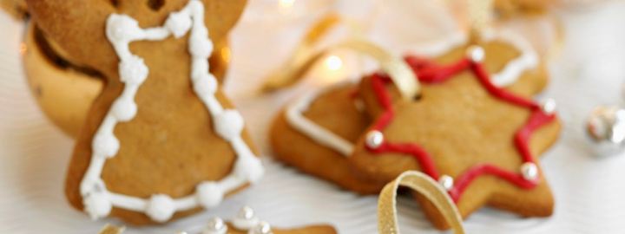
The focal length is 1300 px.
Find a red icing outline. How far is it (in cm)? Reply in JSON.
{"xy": [424, 157], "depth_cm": 38.2}
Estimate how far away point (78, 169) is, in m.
0.37
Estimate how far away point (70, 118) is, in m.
0.40
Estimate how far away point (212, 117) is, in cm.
37.6
